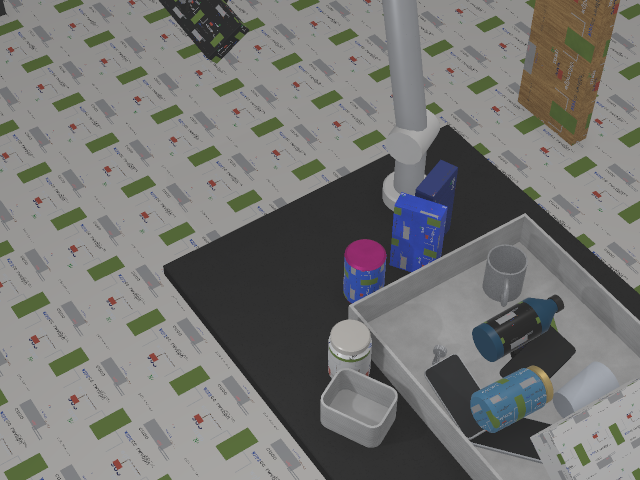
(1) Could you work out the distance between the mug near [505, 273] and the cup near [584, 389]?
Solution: 0.9 ft
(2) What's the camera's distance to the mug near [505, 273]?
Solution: 6.6 ft
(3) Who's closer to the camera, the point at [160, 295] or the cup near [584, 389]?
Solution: the cup near [584, 389]
